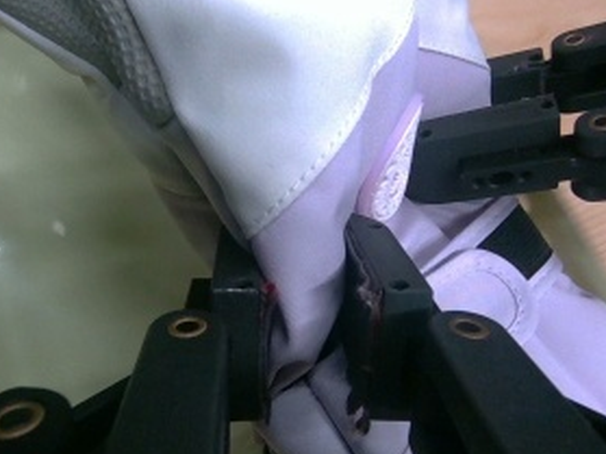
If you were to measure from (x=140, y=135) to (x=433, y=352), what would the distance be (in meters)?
0.061

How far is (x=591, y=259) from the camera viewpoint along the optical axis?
296 mm

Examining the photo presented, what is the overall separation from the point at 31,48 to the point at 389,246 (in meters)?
0.193

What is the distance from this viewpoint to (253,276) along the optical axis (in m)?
0.080

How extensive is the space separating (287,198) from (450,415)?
39mm

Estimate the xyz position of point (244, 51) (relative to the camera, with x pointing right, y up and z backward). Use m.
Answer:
(-0.009, 0.025, -0.068)

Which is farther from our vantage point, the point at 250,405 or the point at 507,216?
the point at 507,216

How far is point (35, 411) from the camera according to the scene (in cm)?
5.5

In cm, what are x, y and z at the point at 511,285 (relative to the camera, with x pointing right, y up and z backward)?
(5.5, -1.6, -13.0)

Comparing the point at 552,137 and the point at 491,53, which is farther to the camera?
the point at 491,53

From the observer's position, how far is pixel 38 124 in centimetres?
18.7

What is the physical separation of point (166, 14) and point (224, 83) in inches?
0.49

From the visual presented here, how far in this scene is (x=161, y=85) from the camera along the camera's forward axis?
0.073 meters

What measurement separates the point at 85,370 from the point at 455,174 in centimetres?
13.8

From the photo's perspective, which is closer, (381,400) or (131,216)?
(381,400)

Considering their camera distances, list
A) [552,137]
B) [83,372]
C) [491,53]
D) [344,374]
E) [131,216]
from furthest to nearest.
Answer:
[491,53] → [131,216] → [83,372] → [552,137] → [344,374]

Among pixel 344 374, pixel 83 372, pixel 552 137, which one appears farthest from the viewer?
pixel 83 372

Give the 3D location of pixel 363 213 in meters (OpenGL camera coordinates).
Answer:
(0.012, 0.003, -0.101)

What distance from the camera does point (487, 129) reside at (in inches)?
4.56

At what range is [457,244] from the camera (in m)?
0.125

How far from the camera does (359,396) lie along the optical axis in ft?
0.276

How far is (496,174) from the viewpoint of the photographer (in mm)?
118

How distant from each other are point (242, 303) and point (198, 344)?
1.2 cm
